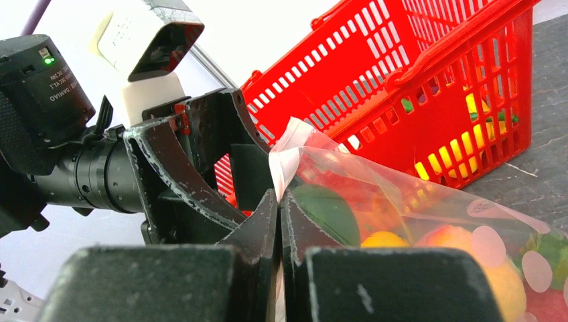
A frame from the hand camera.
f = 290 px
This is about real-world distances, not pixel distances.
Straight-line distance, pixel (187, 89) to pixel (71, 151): 802 mm.
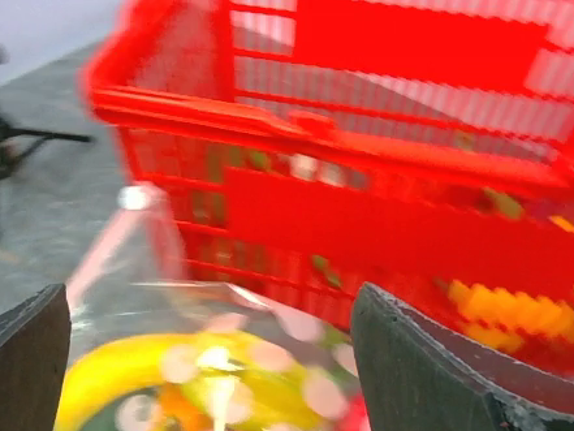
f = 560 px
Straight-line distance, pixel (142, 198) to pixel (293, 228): 111 mm.
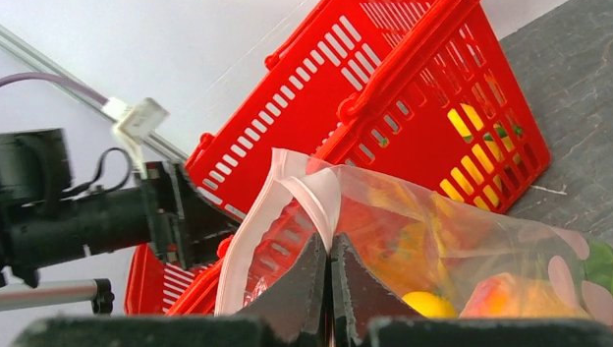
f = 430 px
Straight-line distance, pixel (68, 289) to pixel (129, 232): 294 mm.
